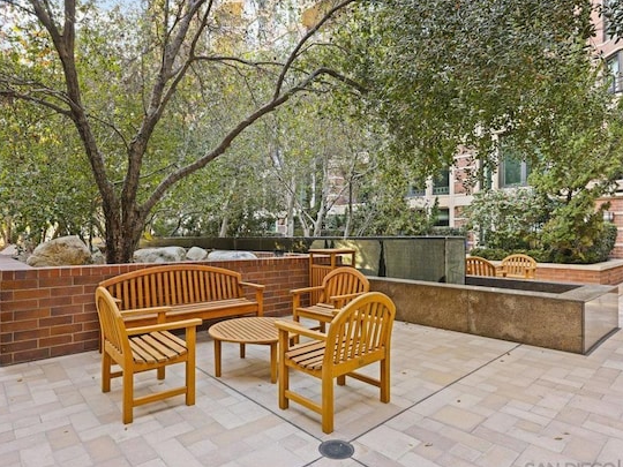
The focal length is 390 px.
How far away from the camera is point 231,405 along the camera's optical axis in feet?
10.3

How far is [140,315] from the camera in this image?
4.03 meters

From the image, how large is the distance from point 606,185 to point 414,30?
906 centimetres

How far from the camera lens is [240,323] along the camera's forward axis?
408 cm

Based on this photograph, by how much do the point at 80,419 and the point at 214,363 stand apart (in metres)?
1.47

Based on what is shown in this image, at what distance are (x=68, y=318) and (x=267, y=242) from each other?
7.32 m

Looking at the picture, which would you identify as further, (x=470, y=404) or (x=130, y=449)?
(x=470, y=404)

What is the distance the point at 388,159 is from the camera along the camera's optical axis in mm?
7668

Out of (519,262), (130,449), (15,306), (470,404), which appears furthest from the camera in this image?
(519,262)

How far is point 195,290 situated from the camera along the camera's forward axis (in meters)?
4.94

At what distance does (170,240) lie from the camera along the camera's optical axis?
16483 mm

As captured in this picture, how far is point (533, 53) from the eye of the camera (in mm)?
4121

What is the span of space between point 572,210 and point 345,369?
1050cm

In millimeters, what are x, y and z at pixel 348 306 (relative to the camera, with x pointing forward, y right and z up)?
(2756, 260, -514)

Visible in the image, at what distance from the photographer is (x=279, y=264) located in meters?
6.38

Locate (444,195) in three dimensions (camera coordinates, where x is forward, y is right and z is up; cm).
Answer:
(1868, 627, 180)

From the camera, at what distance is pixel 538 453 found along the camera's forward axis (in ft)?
8.34

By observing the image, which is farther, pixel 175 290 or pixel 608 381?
pixel 175 290

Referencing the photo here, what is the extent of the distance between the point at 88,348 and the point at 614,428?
506 centimetres

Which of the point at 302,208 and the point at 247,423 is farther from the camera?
the point at 302,208

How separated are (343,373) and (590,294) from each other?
13.2 feet

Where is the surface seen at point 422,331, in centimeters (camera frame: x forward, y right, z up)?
(565, 159, -141)

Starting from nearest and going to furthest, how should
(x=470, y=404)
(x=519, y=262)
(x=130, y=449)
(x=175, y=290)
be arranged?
(x=130, y=449) → (x=470, y=404) → (x=175, y=290) → (x=519, y=262)
